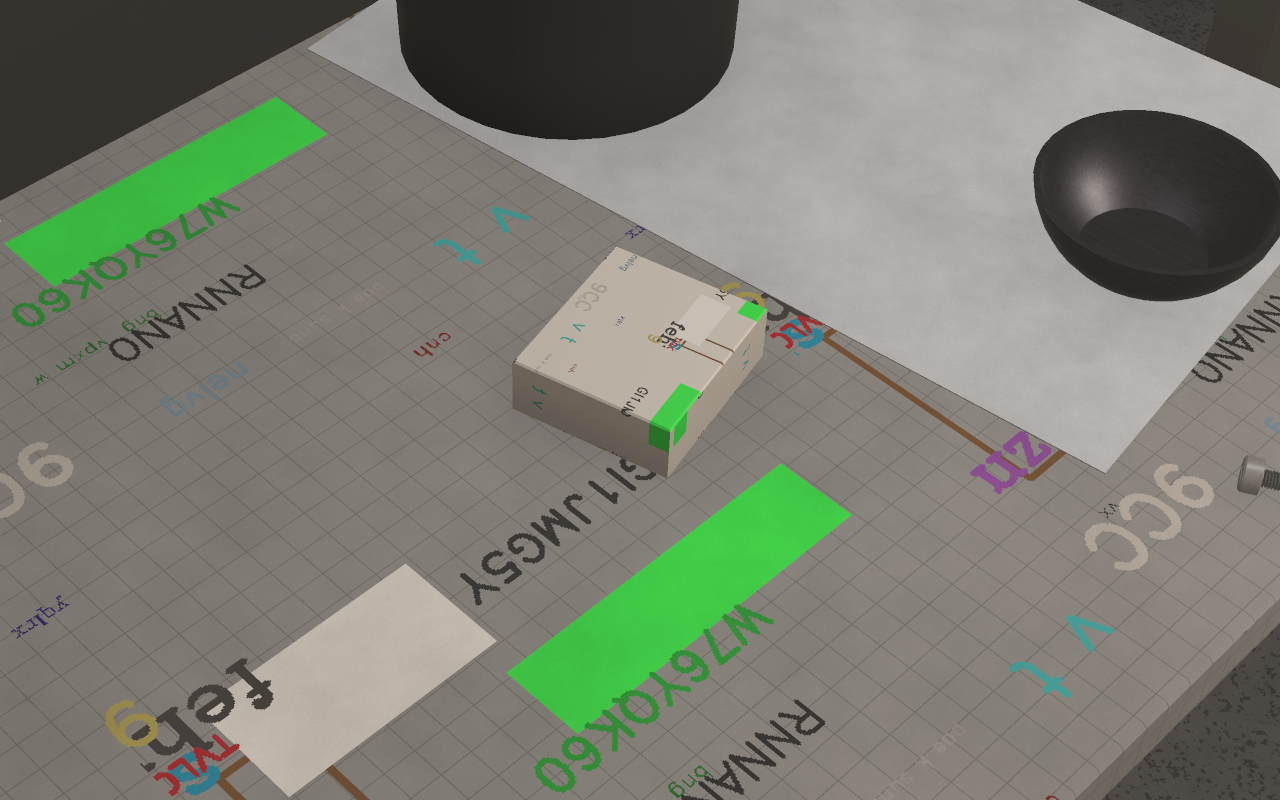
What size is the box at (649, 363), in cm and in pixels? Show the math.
Real span ≈ 8.0 cm
Opposite edges: (551, 319), (728, 399)
Span in the image = √((728 - 551)² + (399 - 319)²) = 194 px
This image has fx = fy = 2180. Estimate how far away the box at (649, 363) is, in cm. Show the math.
Depth = focal length · real span / span in the image = 2180 · 8.0 / 194 = 89.9 cm
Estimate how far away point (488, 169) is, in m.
1.003
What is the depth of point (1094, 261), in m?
0.921
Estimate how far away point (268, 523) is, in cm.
85.2
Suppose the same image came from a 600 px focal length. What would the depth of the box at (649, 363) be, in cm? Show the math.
Depth = focal length · real span / span in the image = 600 · 8.0 / 194 = 24.7 cm
